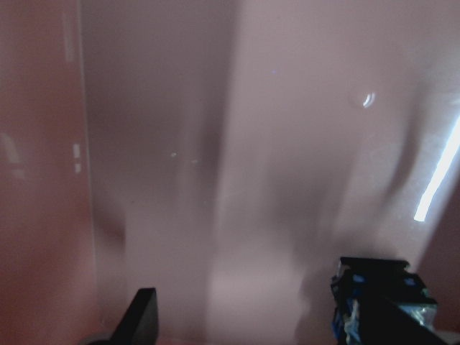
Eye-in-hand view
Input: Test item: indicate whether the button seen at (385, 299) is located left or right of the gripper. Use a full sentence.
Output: Relative to the end effector, the button seen at (385, 299) falls on the right.
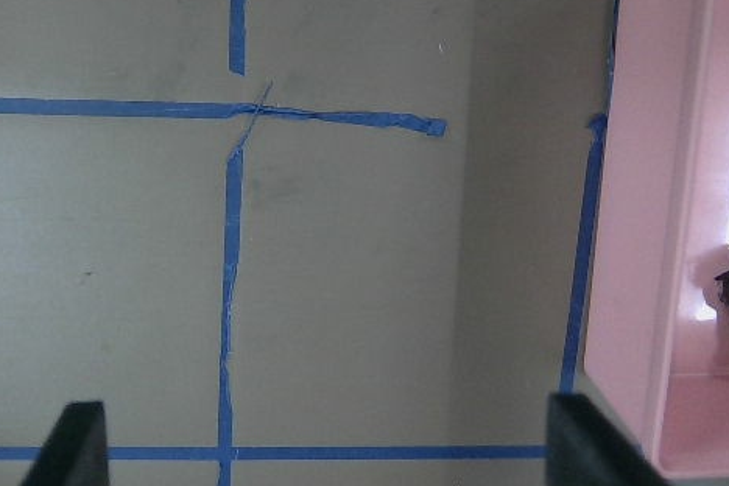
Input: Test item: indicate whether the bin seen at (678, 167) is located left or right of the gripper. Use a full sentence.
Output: Relative to the end effector, the bin seen at (678, 167) falls on the right.
